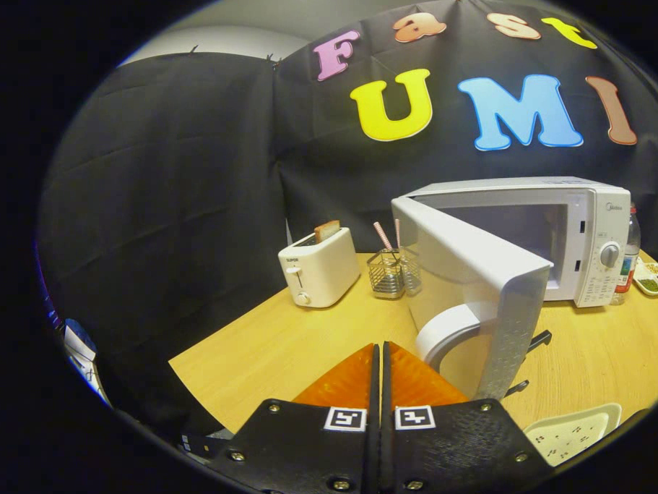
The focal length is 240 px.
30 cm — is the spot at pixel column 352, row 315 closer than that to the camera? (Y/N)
N
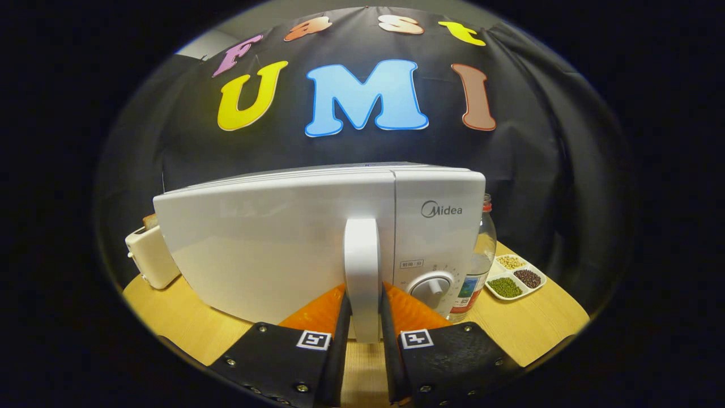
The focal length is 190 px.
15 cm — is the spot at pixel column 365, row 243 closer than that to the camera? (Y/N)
Y
